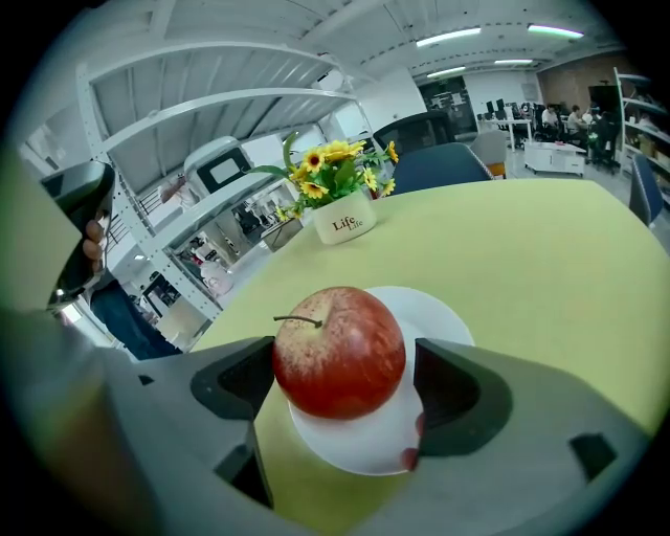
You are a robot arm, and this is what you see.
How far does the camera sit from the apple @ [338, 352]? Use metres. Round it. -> 0.06
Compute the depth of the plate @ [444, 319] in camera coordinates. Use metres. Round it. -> 0.11
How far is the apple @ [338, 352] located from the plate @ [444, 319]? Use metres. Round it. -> 0.10
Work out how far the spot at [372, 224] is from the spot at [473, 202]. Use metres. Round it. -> 0.19
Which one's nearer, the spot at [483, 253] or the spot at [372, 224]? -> spot at [483, 253]
